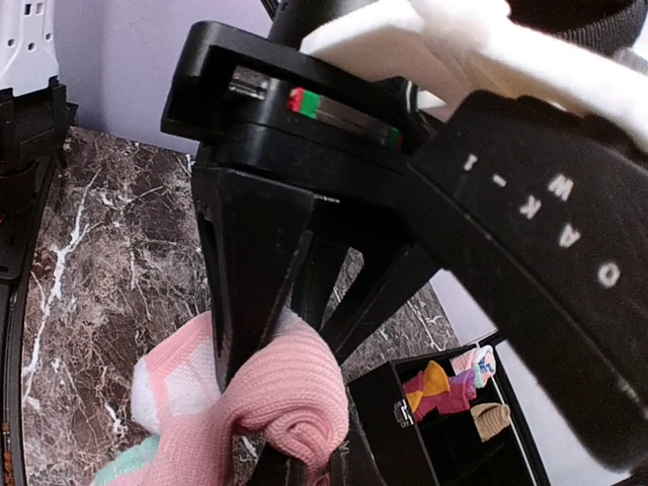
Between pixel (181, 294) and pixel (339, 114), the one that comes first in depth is pixel (339, 114).
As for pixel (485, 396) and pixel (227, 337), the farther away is pixel (485, 396).
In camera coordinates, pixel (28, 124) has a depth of 8 inches.
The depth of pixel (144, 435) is 10 inches.
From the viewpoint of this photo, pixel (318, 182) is 3 inches away.
